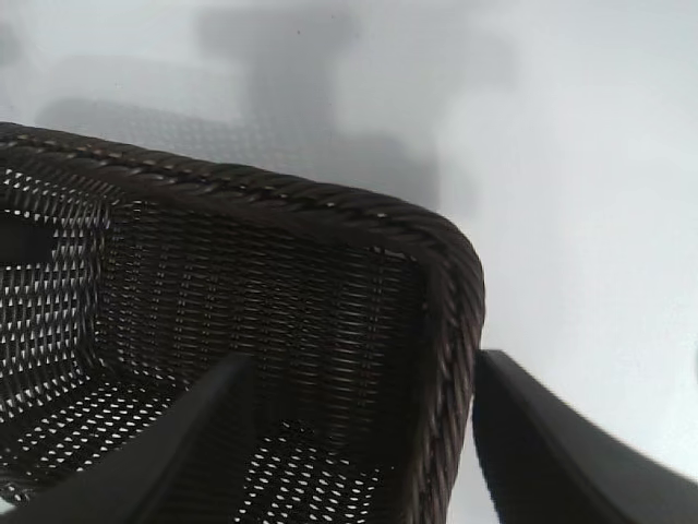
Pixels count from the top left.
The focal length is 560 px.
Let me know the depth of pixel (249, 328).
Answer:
0.322 m
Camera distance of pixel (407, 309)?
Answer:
0.294 m
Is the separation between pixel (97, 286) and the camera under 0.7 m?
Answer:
Yes
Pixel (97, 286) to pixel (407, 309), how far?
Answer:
0.196 m
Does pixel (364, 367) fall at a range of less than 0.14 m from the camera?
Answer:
No
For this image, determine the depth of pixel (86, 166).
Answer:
0.248 m
